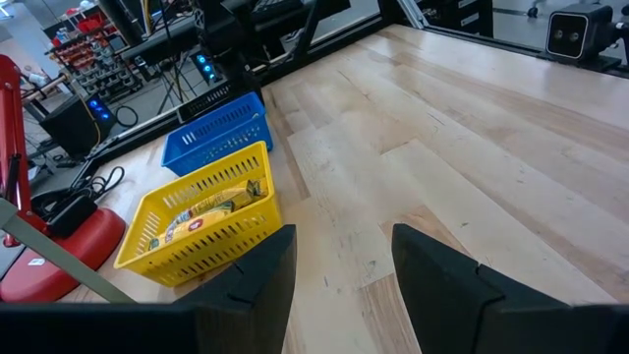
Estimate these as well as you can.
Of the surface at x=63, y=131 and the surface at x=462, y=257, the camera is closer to the surface at x=462, y=257.
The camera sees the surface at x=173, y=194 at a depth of 36 cm.
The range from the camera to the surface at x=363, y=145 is 38 cm.
